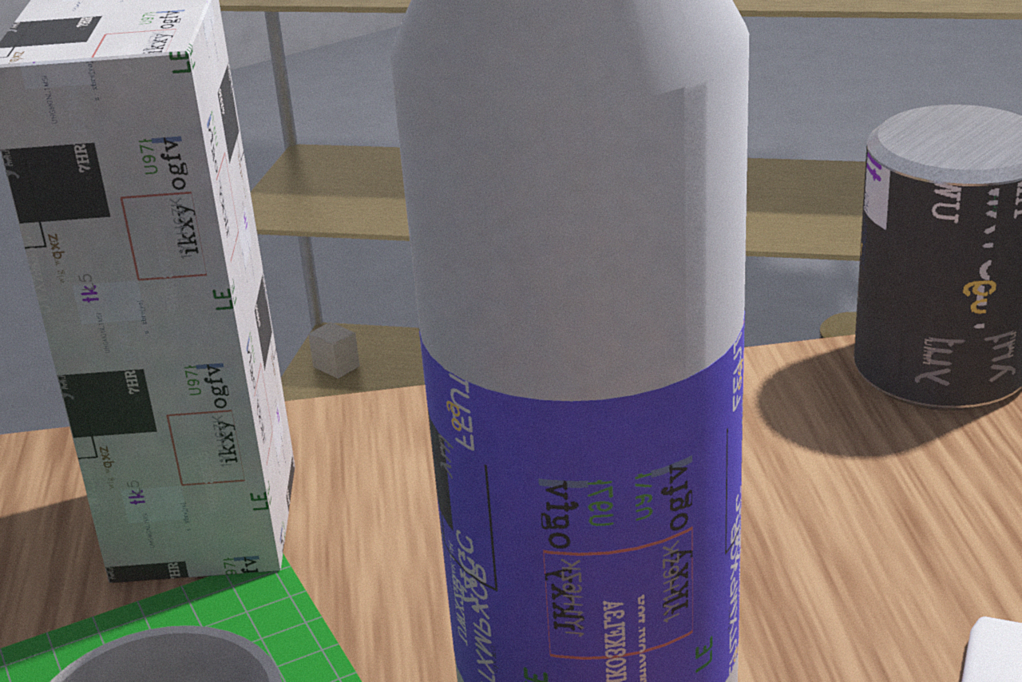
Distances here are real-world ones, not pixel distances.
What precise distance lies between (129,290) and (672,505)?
8.31 inches

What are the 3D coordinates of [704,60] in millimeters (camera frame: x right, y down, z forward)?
(44, -64, 346)

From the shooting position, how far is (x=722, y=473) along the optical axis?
1.340ft

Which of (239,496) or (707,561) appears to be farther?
(239,496)

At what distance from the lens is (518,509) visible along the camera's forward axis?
0.40m

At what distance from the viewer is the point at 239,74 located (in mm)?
3484

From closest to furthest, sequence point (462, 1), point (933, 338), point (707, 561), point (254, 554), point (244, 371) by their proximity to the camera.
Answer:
point (462, 1) → point (707, 561) → point (244, 371) → point (254, 554) → point (933, 338)

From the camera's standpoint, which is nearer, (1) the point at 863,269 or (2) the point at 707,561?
(2) the point at 707,561

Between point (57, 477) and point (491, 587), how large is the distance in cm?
28.5

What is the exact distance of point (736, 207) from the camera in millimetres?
375

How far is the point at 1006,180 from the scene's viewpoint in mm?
580

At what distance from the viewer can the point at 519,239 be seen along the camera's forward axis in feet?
1.17

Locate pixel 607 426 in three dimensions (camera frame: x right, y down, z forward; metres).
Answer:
(0.024, 0.021, 0.379)

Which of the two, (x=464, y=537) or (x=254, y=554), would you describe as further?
(x=254, y=554)

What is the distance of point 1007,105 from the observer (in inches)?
120.02

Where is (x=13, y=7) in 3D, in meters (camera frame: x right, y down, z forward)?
(-1.045, -0.700, 3.189)

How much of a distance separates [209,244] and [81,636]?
0.15 meters

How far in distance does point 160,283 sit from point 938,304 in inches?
12.04

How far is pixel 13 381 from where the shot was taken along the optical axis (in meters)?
2.36

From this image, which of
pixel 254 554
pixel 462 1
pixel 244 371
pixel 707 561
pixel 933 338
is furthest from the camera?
pixel 933 338

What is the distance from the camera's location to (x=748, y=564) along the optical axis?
559 mm

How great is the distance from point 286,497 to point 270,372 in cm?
5.2

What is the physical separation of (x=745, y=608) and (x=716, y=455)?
0.499 ft
